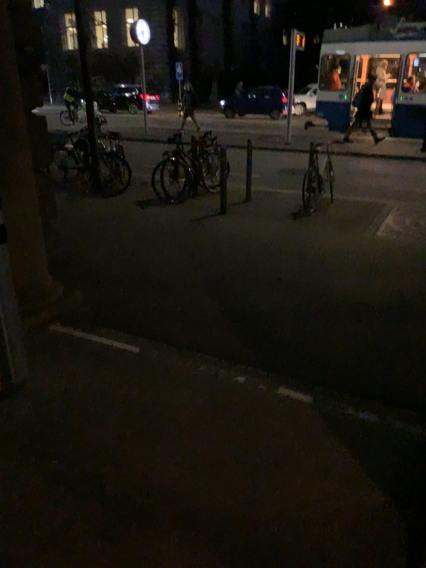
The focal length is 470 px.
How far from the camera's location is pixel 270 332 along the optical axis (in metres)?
3.39

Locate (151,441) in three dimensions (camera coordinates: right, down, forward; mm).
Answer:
(-274, 732, 2100)

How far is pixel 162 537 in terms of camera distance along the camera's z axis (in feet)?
5.40

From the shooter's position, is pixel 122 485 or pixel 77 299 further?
pixel 77 299

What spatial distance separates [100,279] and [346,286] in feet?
7.34

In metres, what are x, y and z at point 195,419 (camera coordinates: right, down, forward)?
(-0.08, 0.68, 2.25)

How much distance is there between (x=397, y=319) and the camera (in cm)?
364

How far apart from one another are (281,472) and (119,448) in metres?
0.70

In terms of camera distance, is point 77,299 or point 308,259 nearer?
point 77,299

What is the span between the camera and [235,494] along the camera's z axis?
71.9 inches

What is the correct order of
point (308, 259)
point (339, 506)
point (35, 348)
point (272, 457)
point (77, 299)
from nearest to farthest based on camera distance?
point (339, 506), point (272, 457), point (35, 348), point (77, 299), point (308, 259)

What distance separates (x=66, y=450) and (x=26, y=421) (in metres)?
0.31

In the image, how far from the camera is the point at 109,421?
2225mm

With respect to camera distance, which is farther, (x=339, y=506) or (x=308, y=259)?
(x=308, y=259)

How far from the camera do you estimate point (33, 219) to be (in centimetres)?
300

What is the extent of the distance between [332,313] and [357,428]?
1.61m

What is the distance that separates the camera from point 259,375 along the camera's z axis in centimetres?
268

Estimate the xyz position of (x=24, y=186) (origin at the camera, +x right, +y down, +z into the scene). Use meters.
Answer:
(-1.18, -0.57, 2.95)

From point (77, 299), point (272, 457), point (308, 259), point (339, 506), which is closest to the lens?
point (339, 506)

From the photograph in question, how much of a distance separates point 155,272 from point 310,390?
2.30 meters

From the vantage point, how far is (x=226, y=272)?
177 inches

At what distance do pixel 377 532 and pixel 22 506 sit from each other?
1.30m

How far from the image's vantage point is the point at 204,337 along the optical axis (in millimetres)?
3326
